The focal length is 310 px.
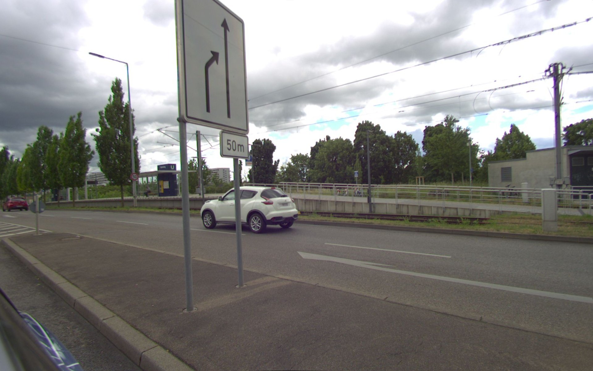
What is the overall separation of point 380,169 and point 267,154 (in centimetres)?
2286

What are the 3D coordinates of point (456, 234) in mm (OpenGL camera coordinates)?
(4840, -1426, -9091)

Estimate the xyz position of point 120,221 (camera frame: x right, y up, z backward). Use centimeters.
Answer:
(-873, -184, -1570)

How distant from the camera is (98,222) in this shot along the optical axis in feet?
51.8

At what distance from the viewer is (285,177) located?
146 feet

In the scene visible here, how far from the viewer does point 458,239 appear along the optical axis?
835cm

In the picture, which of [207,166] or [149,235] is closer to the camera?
[149,235]

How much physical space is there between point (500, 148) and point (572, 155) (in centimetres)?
2122

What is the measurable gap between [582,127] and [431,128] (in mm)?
18471

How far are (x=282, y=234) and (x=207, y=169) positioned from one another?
46334 mm

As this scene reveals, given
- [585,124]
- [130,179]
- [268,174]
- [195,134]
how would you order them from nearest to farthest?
[130,179]
[195,134]
[585,124]
[268,174]

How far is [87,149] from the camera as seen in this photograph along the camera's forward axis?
33138mm

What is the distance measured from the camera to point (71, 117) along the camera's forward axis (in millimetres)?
32761

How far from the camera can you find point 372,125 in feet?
155

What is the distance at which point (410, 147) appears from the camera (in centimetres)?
4686

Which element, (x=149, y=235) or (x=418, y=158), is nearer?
(x=149, y=235)

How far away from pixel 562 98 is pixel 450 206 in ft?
35.4

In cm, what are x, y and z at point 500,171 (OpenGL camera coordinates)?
(1980, 124, -2928)

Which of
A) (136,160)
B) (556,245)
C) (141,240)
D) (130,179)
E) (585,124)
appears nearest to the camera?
(556,245)

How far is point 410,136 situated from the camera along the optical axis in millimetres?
47302

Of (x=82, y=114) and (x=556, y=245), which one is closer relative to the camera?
(x=556, y=245)

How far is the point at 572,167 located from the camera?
73.3 ft

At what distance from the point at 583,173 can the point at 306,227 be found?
78.0ft
